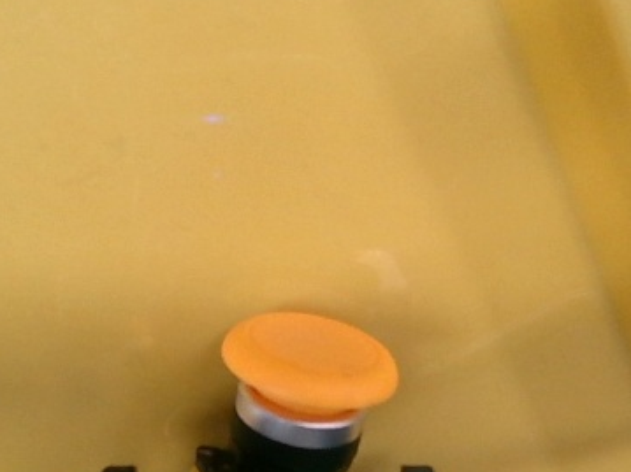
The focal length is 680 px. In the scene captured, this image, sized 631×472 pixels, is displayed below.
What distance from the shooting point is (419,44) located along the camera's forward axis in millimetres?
158

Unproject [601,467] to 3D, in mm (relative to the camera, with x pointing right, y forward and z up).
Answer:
(79, 186, -64)

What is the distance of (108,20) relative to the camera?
149mm

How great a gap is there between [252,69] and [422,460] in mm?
109

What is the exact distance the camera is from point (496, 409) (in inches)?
7.04

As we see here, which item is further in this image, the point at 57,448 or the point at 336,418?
the point at 57,448

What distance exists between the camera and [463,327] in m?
0.17

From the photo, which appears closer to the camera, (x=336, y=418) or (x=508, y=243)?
(x=336, y=418)

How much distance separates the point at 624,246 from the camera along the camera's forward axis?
6.58 inches

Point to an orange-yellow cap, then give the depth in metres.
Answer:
(311, 360), 0.141 metres

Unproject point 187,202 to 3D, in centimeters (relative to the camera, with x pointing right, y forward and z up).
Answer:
(-3.0, 15.9, 0.8)

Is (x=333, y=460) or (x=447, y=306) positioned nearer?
(x=333, y=460)

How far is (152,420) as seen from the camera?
16.8 cm

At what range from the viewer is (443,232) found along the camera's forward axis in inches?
6.59

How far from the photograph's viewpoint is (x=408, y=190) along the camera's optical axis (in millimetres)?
164

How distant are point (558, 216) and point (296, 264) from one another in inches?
2.60

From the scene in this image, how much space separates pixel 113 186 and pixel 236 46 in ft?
0.14

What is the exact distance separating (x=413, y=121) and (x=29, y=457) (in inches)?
4.96
